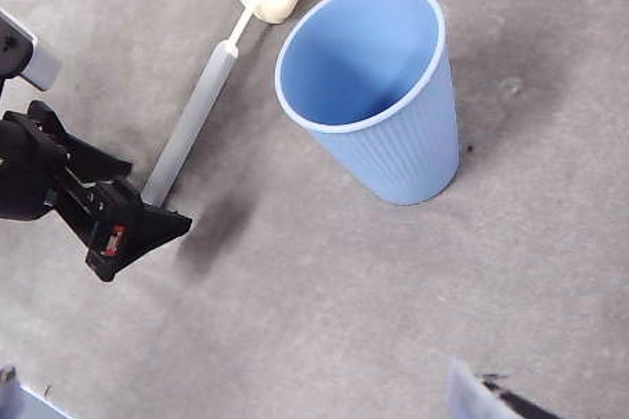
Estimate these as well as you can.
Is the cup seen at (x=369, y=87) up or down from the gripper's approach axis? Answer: The gripper should go up.
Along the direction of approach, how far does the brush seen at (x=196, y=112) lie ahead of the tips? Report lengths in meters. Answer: Close to 0.365 m.
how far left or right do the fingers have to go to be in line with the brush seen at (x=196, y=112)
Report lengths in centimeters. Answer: I'd say 3.3 cm left.
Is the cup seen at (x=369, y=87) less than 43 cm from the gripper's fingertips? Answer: yes
